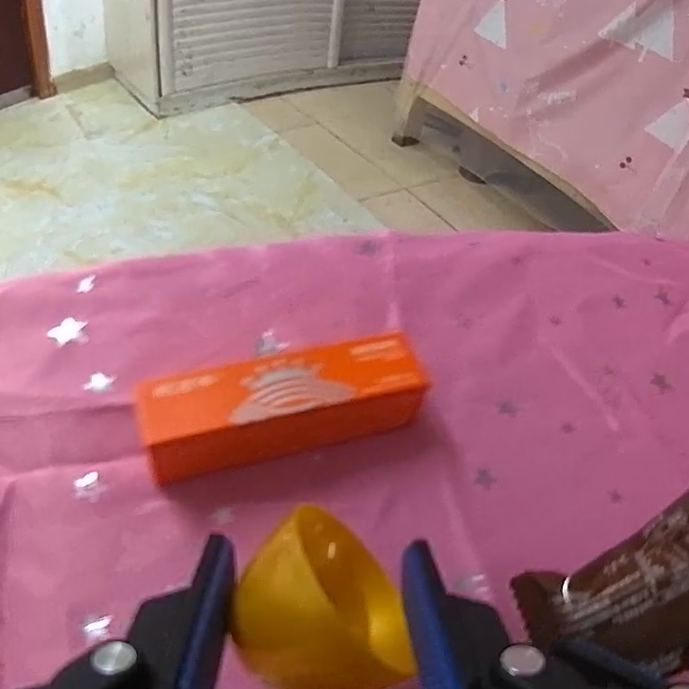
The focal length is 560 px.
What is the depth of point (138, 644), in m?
0.09
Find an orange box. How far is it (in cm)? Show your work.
Pixel: (271, 407)
Edge pixels: (139, 436), (422, 369)
Size in pixels = √((422 - 139)² + (436 - 369)²) = 291 px
Physical size ≈ 9.1 cm
Distance = focal length × physical size / size in pixels = 560 × 9.1 / 291 = 17.5 cm
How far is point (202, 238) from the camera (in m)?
1.41
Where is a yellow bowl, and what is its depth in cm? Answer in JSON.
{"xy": [320, 627], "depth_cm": 9.3}
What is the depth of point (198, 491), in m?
0.17
